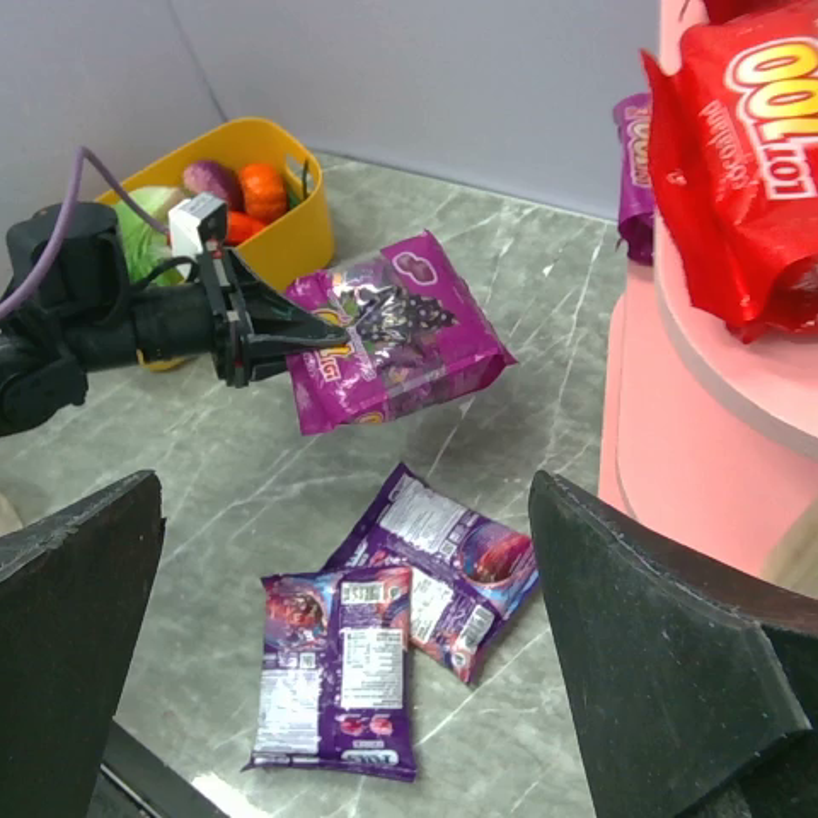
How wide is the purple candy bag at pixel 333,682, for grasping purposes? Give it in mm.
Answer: 118
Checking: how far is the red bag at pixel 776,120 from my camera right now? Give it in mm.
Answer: 232
